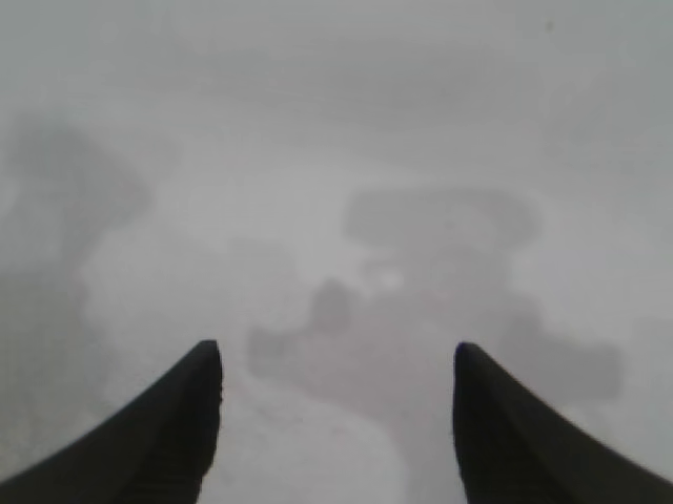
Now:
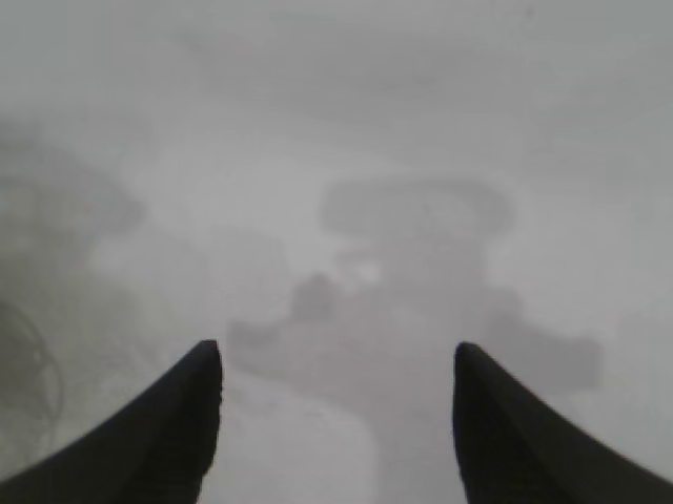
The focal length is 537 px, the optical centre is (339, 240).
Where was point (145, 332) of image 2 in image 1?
[162, 340]
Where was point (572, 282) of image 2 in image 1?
[591, 291]
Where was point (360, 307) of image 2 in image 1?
[376, 315]
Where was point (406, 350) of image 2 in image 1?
[423, 359]
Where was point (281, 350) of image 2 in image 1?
[297, 358]
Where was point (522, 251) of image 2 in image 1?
[539, 259]
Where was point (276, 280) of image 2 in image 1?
[292, 289]
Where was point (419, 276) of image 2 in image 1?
[435, 285]
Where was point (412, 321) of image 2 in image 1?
[429, 330]
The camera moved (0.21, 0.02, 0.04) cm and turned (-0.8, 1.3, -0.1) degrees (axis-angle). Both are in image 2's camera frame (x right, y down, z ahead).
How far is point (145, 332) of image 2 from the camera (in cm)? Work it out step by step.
Match in image 1: (162, 340)
Lens distortion: small
With the camera's turn undone = (162, 340) rotated by (0.8, -1.3, 0.1) degrees = (149, 333)
Parallax in x = 149 − 145 = 4 px, too small to triangulate
Estimated depth ≈ 29.1 cm
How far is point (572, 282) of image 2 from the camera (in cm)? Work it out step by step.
Match in image 1: (591, 291)
Lens distortion: small
With the camera's turn undone = (591, 291) rotated by (0.8, -1.3, 0.1) degrees = (576, 283)
Parallax in x = 576 − 572 = 4 px, too small to triangulate
Estimated depth ≈ 26.0 cm
